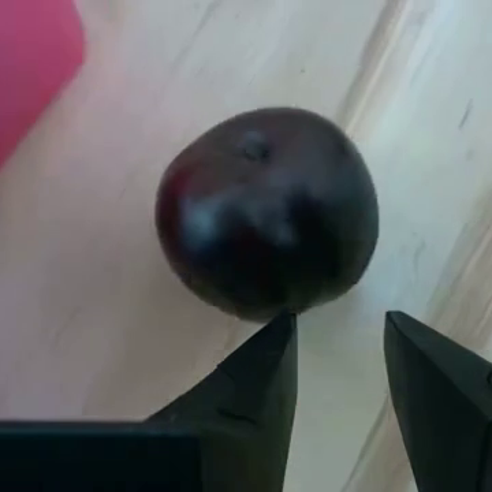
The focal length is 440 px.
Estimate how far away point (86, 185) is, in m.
0.14
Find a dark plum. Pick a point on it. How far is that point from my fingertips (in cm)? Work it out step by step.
Where the fingertips would meet: pixel (345, 327), depth ≈ 11.0 cm
Dark plum: pixel (268, 212), depth ≈ 9.7 cm
Ahead = object depth - fingertip depth = 9.7 - 11.0 = -1.3 cm
Right of the fingertips ≈ -1.8 cm
Down from the fingertips ≈ -2.7 cm
Total distance = √(ahead² + right² + down²) = √((-1.3)² + (-1.8)² + (-2.7)²) = 3.5 cm
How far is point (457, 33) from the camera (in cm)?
16.1
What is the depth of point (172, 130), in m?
0.15
